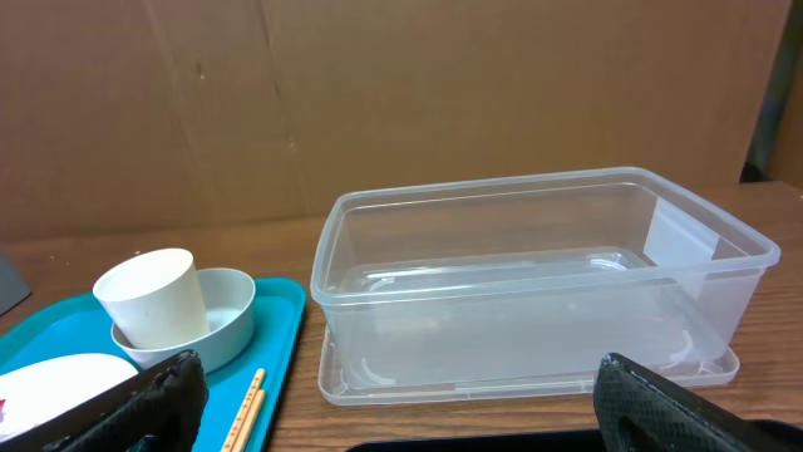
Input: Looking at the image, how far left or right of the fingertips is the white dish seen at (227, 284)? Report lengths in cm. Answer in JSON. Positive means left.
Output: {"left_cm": 17.7}
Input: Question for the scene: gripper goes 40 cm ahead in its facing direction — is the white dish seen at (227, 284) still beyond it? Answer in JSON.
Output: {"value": false}
